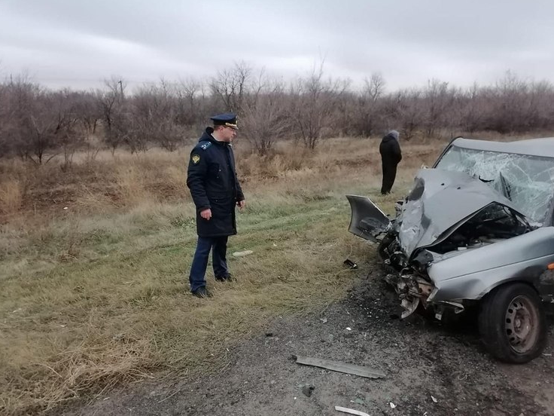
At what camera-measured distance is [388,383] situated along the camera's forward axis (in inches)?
115

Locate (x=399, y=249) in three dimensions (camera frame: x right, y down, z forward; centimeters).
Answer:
(124, 42, 395)

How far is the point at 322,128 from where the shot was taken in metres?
23.8

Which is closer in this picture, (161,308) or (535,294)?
(535,294)

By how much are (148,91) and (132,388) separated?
40.1 meters

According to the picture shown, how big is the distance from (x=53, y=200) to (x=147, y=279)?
9.05m

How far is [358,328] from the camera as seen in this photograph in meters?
3.74

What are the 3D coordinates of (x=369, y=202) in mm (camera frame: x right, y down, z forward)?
(1227, -75, 5142)

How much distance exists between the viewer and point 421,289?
3215 mm

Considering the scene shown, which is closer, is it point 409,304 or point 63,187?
point 409,304

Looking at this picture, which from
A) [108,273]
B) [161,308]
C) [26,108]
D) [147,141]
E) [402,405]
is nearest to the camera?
[402,405]

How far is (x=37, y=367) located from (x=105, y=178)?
1340 centimetres

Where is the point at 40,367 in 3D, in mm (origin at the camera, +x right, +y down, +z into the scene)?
(-1866, 1254, 3075)

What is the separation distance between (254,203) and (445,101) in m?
40.8

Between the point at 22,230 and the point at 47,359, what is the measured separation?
5.48 metres

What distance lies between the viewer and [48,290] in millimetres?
4764

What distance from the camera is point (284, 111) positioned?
2249cm

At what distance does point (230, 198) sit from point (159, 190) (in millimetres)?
8602

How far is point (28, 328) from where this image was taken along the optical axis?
390 cm

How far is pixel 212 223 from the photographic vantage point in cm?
433

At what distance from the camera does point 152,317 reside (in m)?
3.88

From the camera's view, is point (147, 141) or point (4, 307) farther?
point (147, 141)

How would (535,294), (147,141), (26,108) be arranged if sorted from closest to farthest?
1. (535,294)
2. (26,108)
3. (147,141)
